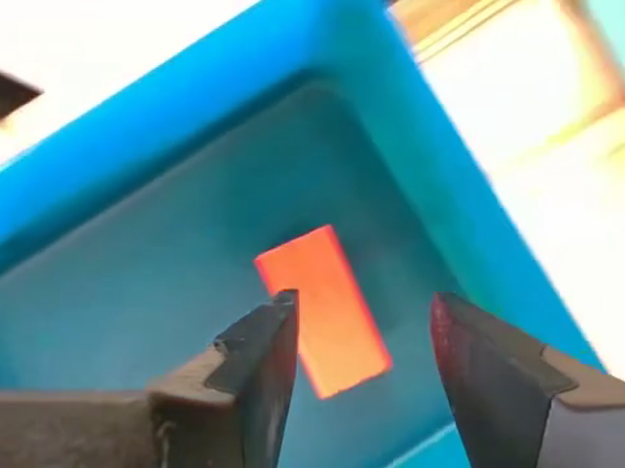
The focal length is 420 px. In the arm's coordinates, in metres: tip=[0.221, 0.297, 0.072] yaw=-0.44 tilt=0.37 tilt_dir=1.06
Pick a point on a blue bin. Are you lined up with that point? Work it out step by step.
Blue bin: pixel (280, 137)
Spot straight below the gripper: (358, 292)
Offset right in the image ≈ -0.031 m
Offset up in the image ≈ 0.066 m
Image right, in the arm's axes = (cos(yaw), sin(yaw)) = (cos(-0.44), sin(-0.44)) = (0.905, -0.426)
Image up, in the arm's axes = (-sin(yaw), cos(yaw)) = (0.426, 0.905)
Move = offset right × image right + offset up × image up = -0.031 × (0.905, -0.426) + 0.066 × (0.426, 0.905) = (0.000, 0.073) m
Target = tip + move = (0.221, 0.297) + (0.000, 0.073) = (0.221, 0.370) m
Distance to move = √(0.000² + 0.073²) = 0.073 m
Lined up (within 0.02 m)? 0.073 ≥ 0.02, so no
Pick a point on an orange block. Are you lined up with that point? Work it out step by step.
Orange block: pixel (344, 351)
Spot straight below the gripper: (358, 292)
Offset right in the image ≈ -0.005 m
Offset up in the image ≈ -0.022 m
Image right, in the arm's axes = (cos(yaw), sin(yaw)) = (cos(-0.44), sin(-0.44)) = (0.905, -0.426)
Image up, in the arm's axes = (-sin(yaw), cos(yaw)) = (0.426, 0.905)
Move = offset right × image right + offset up × image up = -0.005 × (0.905, -0.426) + (-0.022) × (0.426, 0.905) = (-0.014, -0.018) m
Target = tip + move = (0.221, 0.297) + (-0.014, -0.018) = (0.207, 0.279) m
Distance to move = √((-0.014)² + (-0.018)²) = 0.023 m
Lined up (within 0.02 m)? 0.023 ≥ 0.02, so no
